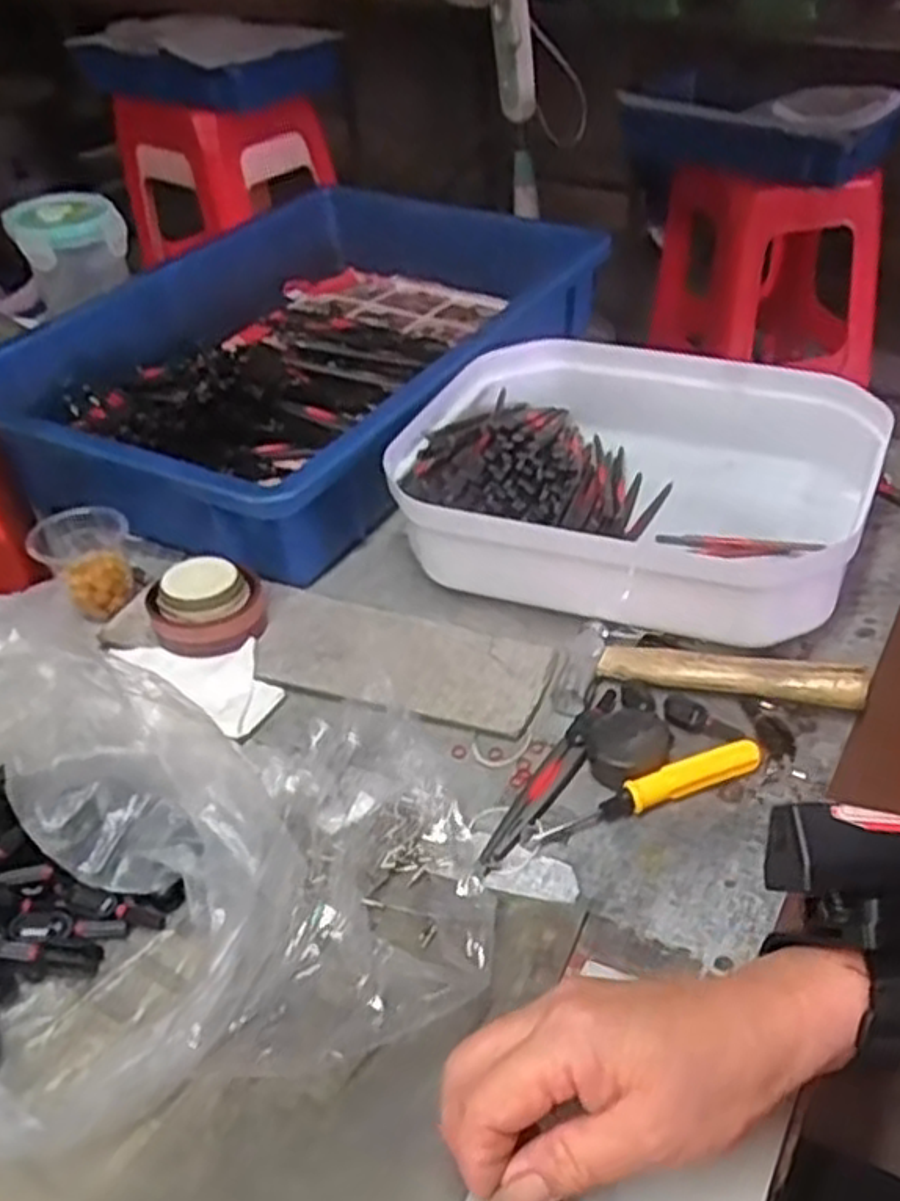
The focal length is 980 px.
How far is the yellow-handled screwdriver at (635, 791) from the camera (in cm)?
46.0
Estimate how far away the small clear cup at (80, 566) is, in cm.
56.6
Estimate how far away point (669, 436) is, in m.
0.556
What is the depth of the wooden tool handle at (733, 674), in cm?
50.5
